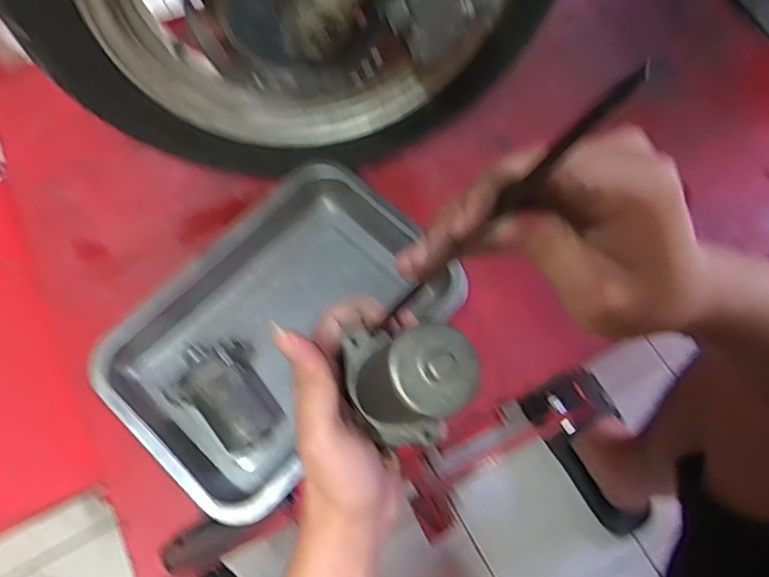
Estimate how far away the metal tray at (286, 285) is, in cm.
55.6
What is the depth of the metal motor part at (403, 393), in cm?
32.6
